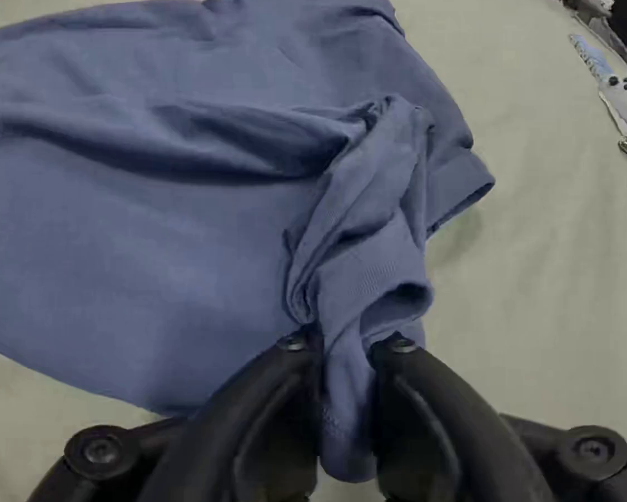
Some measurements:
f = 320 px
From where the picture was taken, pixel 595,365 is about 116 millimetres away.
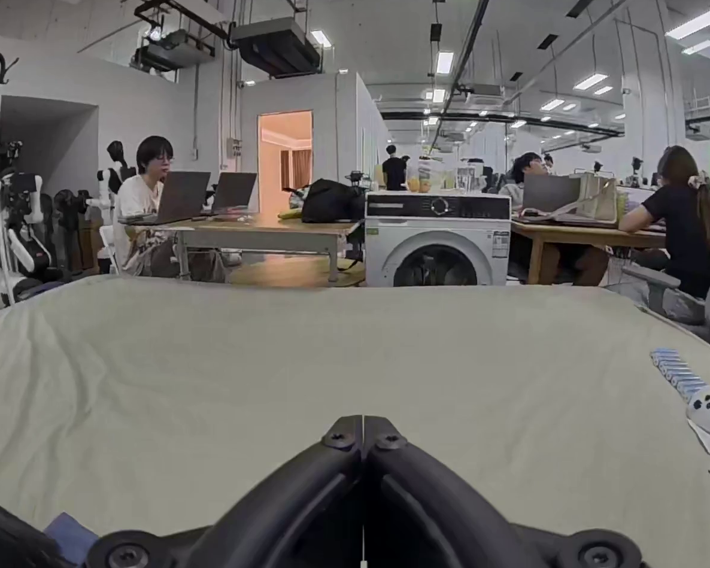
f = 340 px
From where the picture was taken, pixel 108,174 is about 2946 millimetres away.
